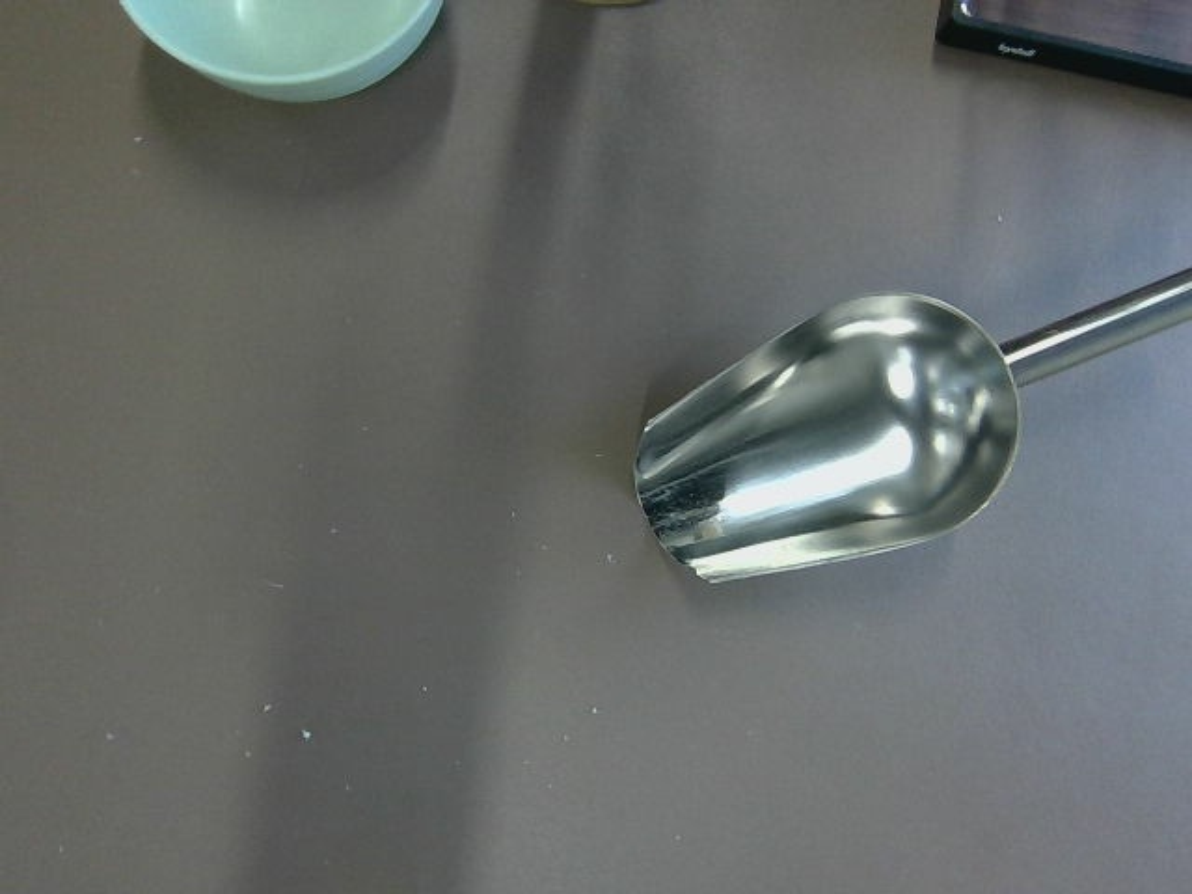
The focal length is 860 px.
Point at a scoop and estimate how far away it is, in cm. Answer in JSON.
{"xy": [829, 457], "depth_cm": 33.2}
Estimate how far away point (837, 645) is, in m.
0.357
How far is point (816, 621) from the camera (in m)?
0.357
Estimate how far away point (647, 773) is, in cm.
35.2
